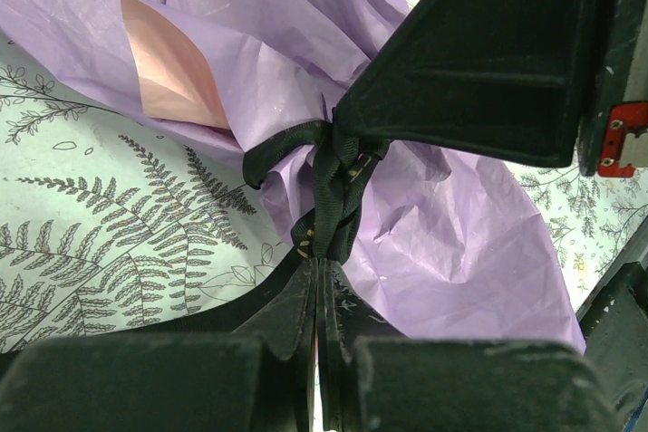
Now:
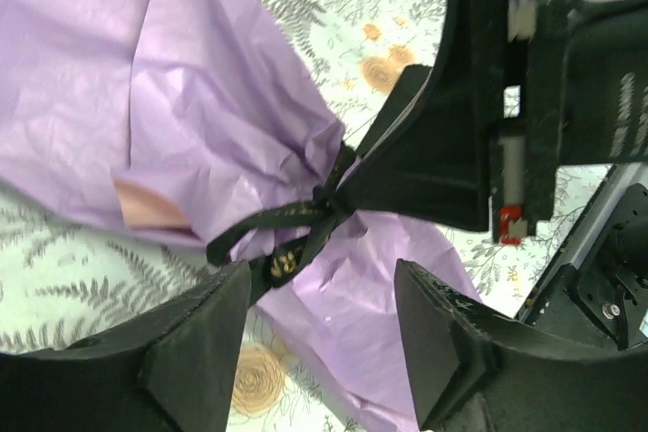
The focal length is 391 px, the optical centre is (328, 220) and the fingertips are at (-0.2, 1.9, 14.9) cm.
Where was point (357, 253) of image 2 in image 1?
[431, 201]
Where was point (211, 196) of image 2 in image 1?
[259, 85]
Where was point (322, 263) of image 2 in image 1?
[381, 208]
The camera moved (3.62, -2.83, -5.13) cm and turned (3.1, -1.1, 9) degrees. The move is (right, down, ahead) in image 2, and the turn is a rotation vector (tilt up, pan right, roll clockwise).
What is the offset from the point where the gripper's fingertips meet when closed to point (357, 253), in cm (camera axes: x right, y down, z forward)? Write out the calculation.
Match in image 1: (431, 201)
Lens distortion: small
With the camera's turn undone = (431, 201) rotated by (-3.1, 1.1, -9) degrees = (436, 206)
Disparity in x = 436 - 357 = 79 px
Pixels from centre = 436 - 328 = 108 px
Depth = (focal length * move right - pixels from centre * move ahead) / disparity = (391 * 3.62 - 108 * (-5.13)) / 79 = (1415.42 - (-554.04)) / 79 = 1969.46 / 79 = 24.9 cm
Right of the camera = (x - centre x) * depth / focal length = (357 - 328) * 24.9 / 391 = 1.8 cm
Down from the camera = (y - centre y) * depth / focal length = (253 - 220) * 24.9 / 391 = 2.1 cm
Offset = (right, down, depth) - fingertips = (1.8, 2.1, 24.9) - (-0.2, 1.9, 14.9) = (2.0, 0.2, 10.0) cm
If I closed now, would that point be between the fingertips? no
